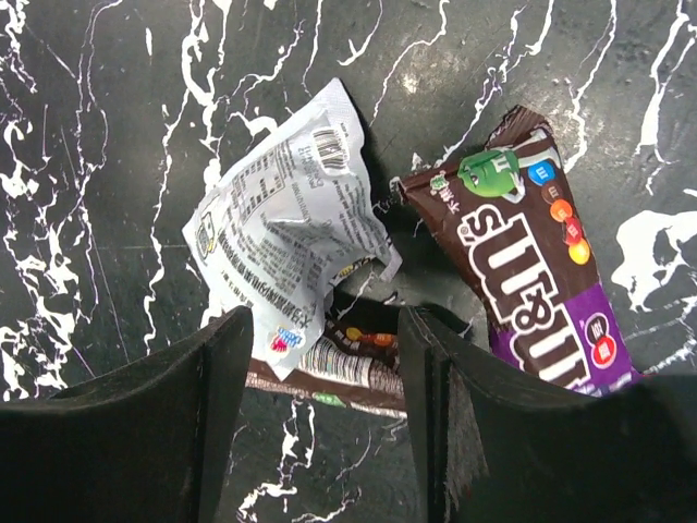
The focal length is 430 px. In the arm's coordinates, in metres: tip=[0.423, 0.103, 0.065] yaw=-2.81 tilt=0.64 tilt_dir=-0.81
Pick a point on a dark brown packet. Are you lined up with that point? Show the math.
Dark brown packet: pixel (354, 357)
Where the gripper would land if lowered vertically: (359, 271)
Error right in the image ≈ 0.006 m
Error up in the image ≈ -0.026 m
Image right, in the arm's axes = (cos(yaw), sin(yaw)) = (cos(-2.81), sin(-2.81)) = (-0.946, -0.326)
Image up, in the arm's axes = (-sin(yaw), cos(yaw)) = (0.326, -0.946)
Move = error right * image right + error up * image up = 0.006 * (-0.946, -0.326) + (-0.026) * (0.326, -0.946) = (-0.014, 0.023) m
Target = tip + move = (0.423, 0.103) + (-0.014, 0.023) = (0.409, 0.126) m
Length of the move = sqrt((-0.014)^2 + 0.023^2) = 0.027 m
Lined up (within 0.02 m)? 0.027 >= 0.02, so no
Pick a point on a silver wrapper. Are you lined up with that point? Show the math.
Silver wrapper: pixel (285, 254)
Where the gripper would land if lowered vertically: (359, 271)
Error right in the image ≈ -0.020 m
Error up in the image ≈ 0.016 m
Image right, in the arm's axes = (cos(yaw), sin(yaw)) = (cos(-2.81), sin(-2.81)) = (-0.946, -0.326)
Image up, in the arm's axes = (-sin(yaw), cos(yaw)) = (0.326, -0.946)
Move = error right * image right + error up * image up = -0.020 * (-0.946, -0.326) + 0.016 * (0.326, -0.946) = (0.024, -0.009) m
Target = tip + move = (0.423, 0.103) + (0.024, -0.009) = (0.447, 0.094) m
Length of the move = sqrt(0.024^2 + (-0.009)^2) = 0.026 m
Lined up (within 0.02 m)? 0.026 >= 0.02, so no
